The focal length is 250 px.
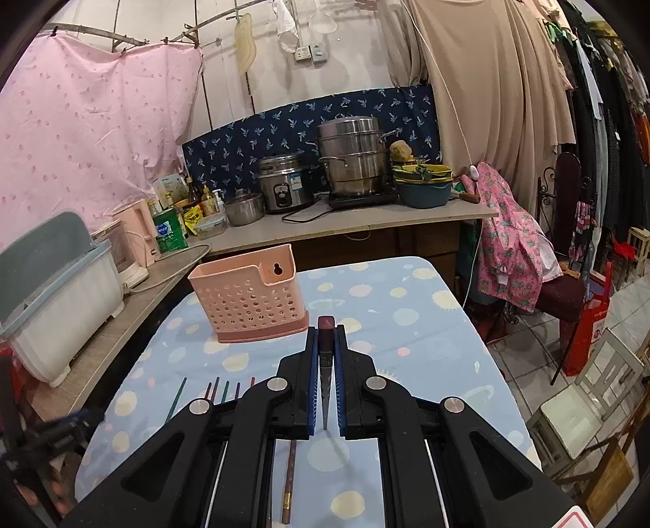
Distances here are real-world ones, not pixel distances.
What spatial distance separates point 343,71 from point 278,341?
1.414m

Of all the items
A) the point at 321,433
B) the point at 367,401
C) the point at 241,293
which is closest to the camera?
the point at 367,401

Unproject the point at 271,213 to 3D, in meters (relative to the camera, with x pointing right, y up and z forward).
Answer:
(-0.257, 0.280, 1.146)

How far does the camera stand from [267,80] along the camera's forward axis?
3.595 feet

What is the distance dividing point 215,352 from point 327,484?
318mm

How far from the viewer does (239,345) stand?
1.420 feet

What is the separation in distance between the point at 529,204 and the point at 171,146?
195.7cm

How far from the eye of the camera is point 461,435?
0.045 metres

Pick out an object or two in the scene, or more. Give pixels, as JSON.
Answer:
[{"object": "dark chopstick", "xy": [326, 365]}]

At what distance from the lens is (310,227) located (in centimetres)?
86.3

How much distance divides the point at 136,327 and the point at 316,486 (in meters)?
0.512

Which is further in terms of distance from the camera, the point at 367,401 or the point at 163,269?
the point at 163,269

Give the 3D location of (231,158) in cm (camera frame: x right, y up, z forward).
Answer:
(-53.6, 64.4, 124.0)

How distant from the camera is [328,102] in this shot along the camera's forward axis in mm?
1072

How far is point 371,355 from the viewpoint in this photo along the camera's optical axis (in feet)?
1.183

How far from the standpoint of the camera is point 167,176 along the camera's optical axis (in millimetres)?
1112

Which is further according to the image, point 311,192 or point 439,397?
point 311,192

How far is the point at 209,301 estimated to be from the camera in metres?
0.409
